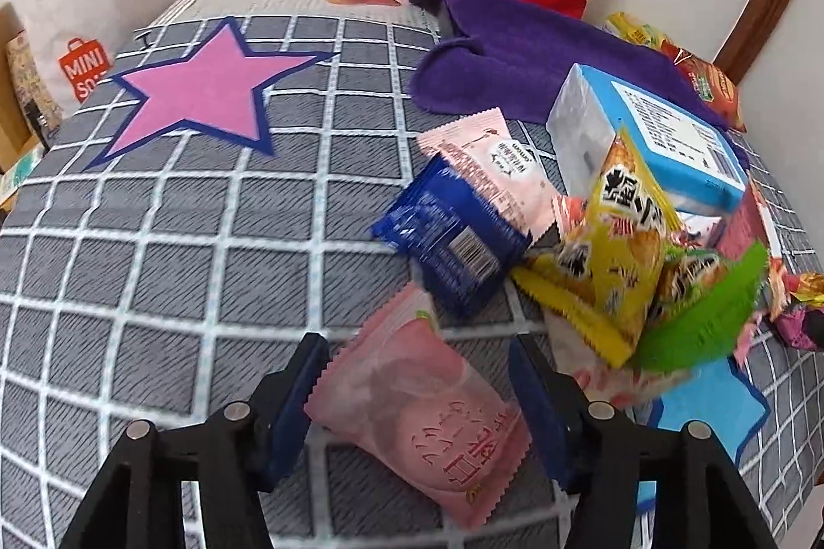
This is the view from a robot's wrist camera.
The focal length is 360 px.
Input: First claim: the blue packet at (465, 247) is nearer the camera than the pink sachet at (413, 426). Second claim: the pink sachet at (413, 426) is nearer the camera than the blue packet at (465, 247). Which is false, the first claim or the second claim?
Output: The first claim.
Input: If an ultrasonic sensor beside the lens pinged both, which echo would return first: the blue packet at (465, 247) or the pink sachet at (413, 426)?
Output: The pink sachet.
